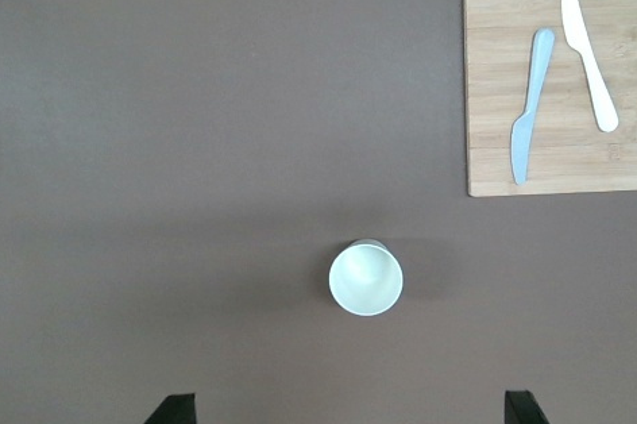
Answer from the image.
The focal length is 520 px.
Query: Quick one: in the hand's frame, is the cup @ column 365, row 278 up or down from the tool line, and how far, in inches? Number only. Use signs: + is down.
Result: 3
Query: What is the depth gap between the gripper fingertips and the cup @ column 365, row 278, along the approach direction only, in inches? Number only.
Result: 17
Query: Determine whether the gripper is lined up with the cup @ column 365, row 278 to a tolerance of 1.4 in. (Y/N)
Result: N
